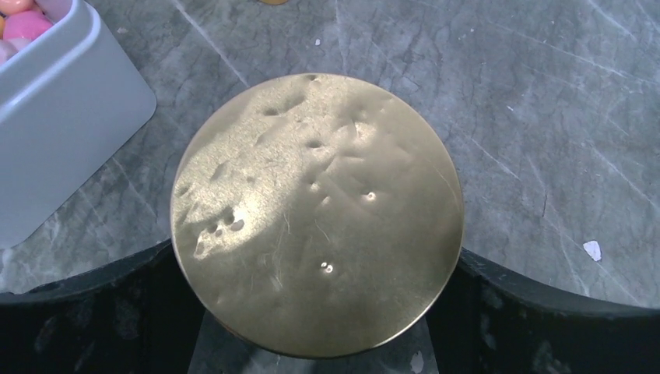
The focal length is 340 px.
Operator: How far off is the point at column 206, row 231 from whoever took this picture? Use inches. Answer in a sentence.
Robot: The estimated depth of the point at column 206, row 231 from the camera is 3.5 in.
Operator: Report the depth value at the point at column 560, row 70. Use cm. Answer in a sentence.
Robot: In this image, the depth of the point at column 560, row 70 is roughly 20.1 cm.
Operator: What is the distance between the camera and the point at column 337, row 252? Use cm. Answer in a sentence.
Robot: The point at column 337, row 252 appears at a camera distance of 8.8 cm.
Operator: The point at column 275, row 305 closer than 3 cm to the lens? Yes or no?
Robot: no
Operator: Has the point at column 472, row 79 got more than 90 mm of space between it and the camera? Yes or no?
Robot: yes
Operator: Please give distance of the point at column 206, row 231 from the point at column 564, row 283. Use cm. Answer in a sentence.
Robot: The real-world distance between the point at column 206, row 231 and the point at column 564, row 283 is approximately 16.6 cm.
